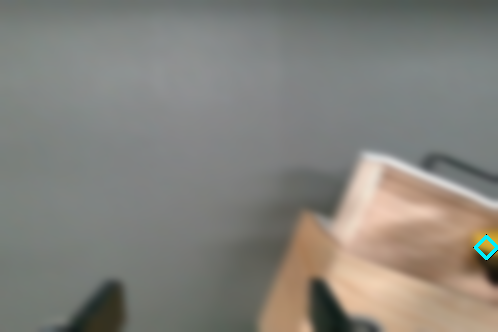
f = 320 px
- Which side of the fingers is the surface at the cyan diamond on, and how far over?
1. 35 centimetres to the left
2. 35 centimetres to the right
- 2
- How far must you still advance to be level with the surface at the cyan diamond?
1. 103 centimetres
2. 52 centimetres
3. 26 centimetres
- 3
